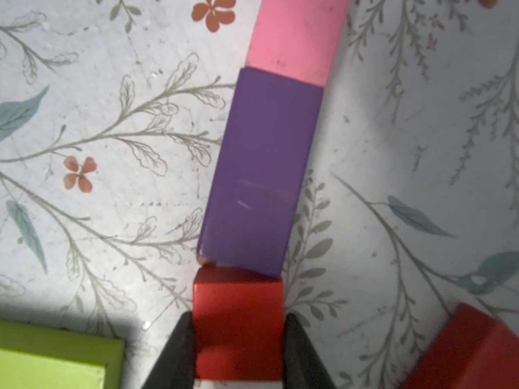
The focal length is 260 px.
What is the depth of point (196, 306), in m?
0.084
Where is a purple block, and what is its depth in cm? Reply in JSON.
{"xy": [256, 172], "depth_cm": 8.3}
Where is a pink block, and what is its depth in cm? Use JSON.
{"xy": [304, 12], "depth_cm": 8.4}
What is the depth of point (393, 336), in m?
0.097
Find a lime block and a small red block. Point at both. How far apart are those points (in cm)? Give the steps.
Lime block: pixel (12, 372), depth: about 8.3 cm
Small red block: pixel (237, 311), depth: about 8.4 cm
Offset across the image: about 7.4 cm
Depth offset = 8.4 - 8.3 = 0.1 cm
Distance = sqrt(offset across the image^2 + depth offset^2) = sqrt(7.4^2 + 0.1^2) = 7.4 cm
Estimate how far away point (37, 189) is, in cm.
9.8
